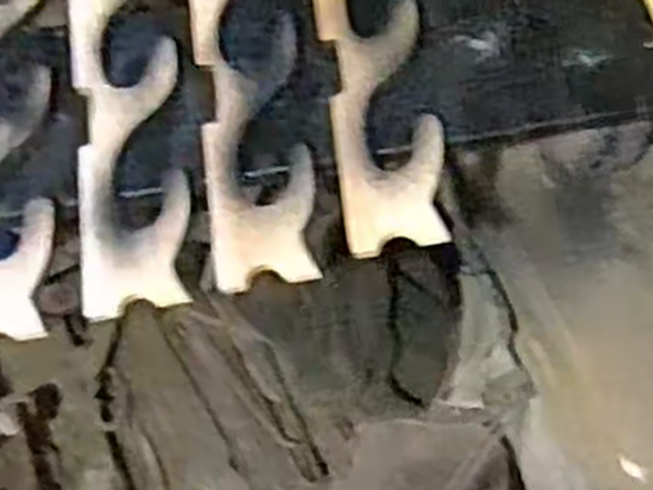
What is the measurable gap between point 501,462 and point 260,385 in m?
0.335

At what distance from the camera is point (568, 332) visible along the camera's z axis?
842 mm

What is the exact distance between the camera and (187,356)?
1.425 meters

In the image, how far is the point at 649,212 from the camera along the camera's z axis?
32.16 inches

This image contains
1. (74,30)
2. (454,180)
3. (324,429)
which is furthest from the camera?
(324,429)

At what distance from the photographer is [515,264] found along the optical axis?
0.895 meters

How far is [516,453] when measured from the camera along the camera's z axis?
1397 mm

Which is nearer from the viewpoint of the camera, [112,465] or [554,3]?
[554,3]

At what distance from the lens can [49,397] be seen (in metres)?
1.416

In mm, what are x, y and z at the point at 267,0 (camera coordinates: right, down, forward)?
(-44, -186, 780)

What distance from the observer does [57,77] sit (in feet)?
2.562

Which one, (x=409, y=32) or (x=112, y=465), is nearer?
(x=409, y=32)

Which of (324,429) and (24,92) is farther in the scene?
(324,429)

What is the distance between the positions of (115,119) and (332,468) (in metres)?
0.766

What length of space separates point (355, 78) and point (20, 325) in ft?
0.907

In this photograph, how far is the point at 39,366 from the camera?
1.418m

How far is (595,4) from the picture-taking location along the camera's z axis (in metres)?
0.760

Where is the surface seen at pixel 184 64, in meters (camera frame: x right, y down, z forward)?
(-0.102, -0.133, 0.768)

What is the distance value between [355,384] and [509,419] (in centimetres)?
53.5

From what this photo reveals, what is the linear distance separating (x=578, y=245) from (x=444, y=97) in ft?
0.629

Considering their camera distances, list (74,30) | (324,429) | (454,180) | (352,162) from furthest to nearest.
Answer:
1. (324,429)
2. (454,180)
3. (74,30)
4. (352,162)

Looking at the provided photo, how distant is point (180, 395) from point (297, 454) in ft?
0.570

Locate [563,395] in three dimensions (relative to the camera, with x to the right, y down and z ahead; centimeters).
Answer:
(21.7, 13.8, 93.1)
